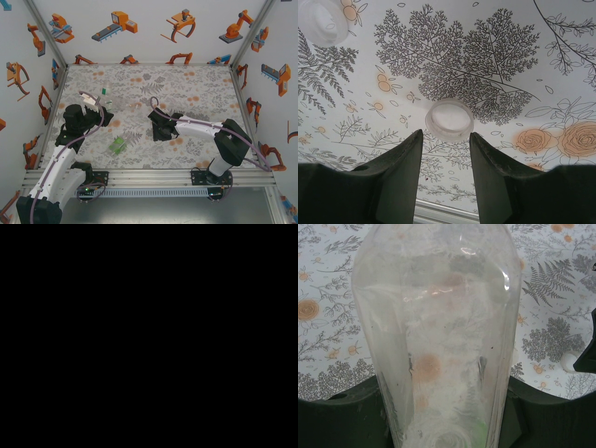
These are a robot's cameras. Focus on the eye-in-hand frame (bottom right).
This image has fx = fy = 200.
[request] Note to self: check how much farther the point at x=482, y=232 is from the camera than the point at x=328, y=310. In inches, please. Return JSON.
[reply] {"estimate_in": 3.0}
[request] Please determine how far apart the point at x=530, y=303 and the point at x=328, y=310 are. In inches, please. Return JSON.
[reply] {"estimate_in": 14.7}
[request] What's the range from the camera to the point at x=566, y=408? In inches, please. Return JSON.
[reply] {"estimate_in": 1.7}
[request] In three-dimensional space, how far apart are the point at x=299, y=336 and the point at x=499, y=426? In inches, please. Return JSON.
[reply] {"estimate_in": 13.2}
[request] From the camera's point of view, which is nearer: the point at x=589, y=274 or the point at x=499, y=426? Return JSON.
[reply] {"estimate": "point at x=499, y=426"}
